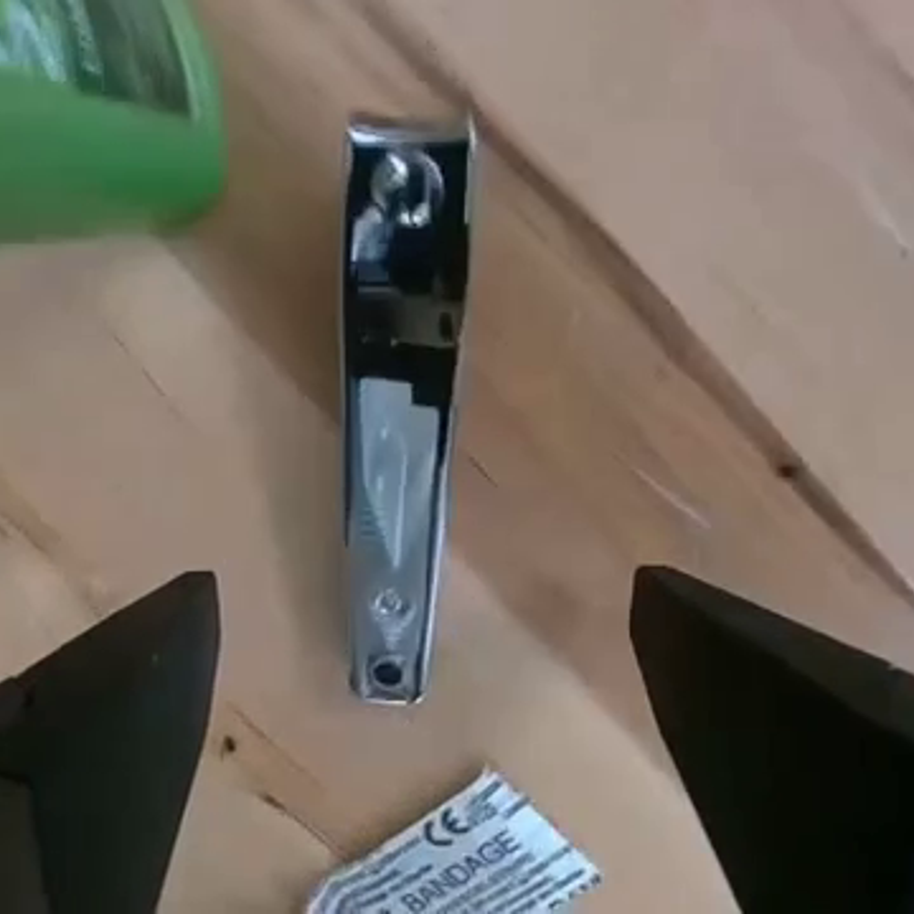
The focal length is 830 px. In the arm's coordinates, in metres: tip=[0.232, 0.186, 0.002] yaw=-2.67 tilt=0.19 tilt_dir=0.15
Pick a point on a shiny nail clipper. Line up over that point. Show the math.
Shiny nail clipper: pixel (397, 407)
Where the gripper would land: (445, 576)
Error right in the image ~ -0.007 m
Error up in the image ~ 0.025 m
Image right, in the arm's axes = (cos(yaw), sin(yaw)) = (cos(-2.67), sin(-2.67)) = (-0.891, -0.454)
Image up, in the arm's axes = (-sin(yaw), cos(yaw)) = (0.454, -0.891)
Move = error right * image right + error up * image up = -0.007 * (-0.891, -0.454) + 0.025 * (0.454, -0.891) = (0.018, -0.019) m
New position = tip + move = (0.232, 0.186) + (0.018, -0.019) = (0.250, 0.167) m
Distance to move = sqrt(0.018**2 + (-0.019)**2) = 0.026 m
Lined up before moving (within 0.02 m)? 0.026 >= 0.02, so no
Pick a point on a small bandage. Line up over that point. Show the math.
Small bandage: pixel (460, 851)
Where the gripper would land: (445, 576)
Error right in the image ~ 0.004 m
Error up in the image ~ -0.053 m
Image right, in the arm's axes = (cos(yaw), sin(yaw)) = (cos(-2.67), sin(-2.67)) = (-0.891, -0.454)
Image up, in the arm's axes = (-sin(yaw), cos(yaw)) = (0.454, -0.891)
Move = error right * image right + error up * image up = 0.004 * (-0.891, -0.454) + (-0.053) * (0.454, -0.891) = (-0.028, 0.045) m
New position = tip + move = (0.232, 0.186) + (-0.028, 0.045) = (0.204, 0.231) m
Distance to move = sqrt((-0.028)**2 + 0.045**2) = 0.053 m
Lined up before moving (within 0.02 m)? 0.053 >= 0.02, so no
